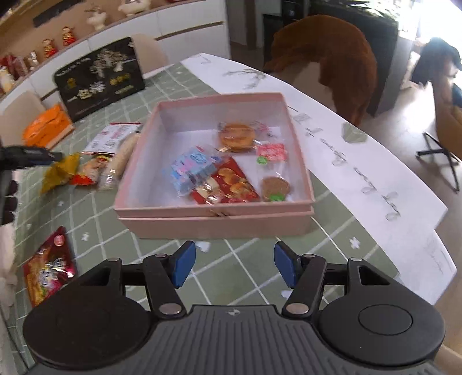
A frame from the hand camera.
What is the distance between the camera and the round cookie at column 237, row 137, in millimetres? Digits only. 302
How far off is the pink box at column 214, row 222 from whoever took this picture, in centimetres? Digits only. 20
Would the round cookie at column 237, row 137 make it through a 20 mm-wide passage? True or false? False
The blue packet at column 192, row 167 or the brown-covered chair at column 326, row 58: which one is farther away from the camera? brown-covered chair
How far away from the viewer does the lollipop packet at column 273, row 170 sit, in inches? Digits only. 11
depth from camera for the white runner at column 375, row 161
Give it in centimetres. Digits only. 27
